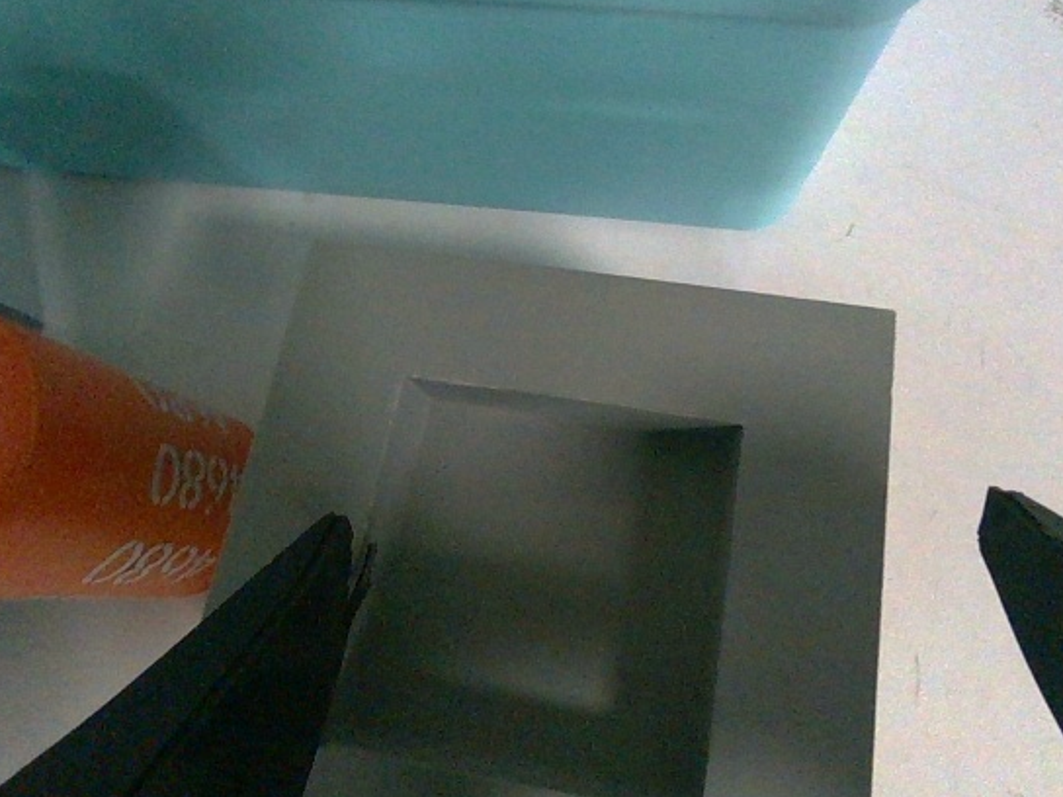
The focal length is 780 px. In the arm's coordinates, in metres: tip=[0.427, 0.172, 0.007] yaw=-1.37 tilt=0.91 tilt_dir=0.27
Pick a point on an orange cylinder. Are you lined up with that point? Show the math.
Orange cylinder: pixel (63, 458)
Where the gripper would land if it went straight down: (633, 539)
Offset right in the image: about -0.091 m
Offset up in the image: about 0.012 m
Image right, in the arm's axes = (cos(yaw), sin(yaw)) = (cos(-1.37), sin(-1.37)) = (0.199, -0.980)
Image up, in the arm's axes = (-sin(yaw), cos(yaw)) = (0.980, 0.199)
Move = offset right * image right + offset up * image up = -0.091 * (0.199, -0.980) + 0.012 * (0.980, 0.199) = (-0.006, 0.092) m
Target = tip + move = (0.427, 0.172) + (-0.006, 0.092) = (0.421, 0.264) m
Length of the move = sqrt((-0.006)^2 + 0.092^2) = 0.092 m
Lined up (within 0.02 m)? 0.092 >= 0.02, so no
